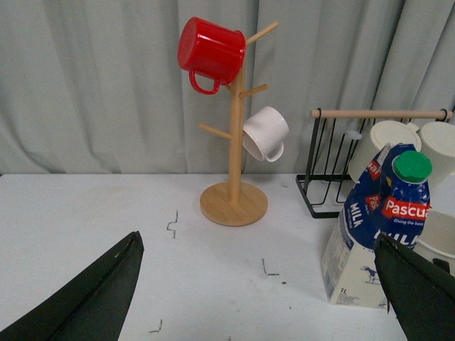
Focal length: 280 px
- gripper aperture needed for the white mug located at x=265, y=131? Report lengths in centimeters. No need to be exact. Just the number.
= 8
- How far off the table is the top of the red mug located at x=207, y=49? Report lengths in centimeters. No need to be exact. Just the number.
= 30
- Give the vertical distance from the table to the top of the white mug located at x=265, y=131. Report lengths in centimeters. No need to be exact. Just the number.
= 17
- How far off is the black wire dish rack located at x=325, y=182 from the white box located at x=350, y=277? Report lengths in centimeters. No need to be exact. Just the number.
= 31
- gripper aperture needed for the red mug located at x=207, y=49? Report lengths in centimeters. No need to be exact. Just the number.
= 9
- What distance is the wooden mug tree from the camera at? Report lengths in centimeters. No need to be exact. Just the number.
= 52
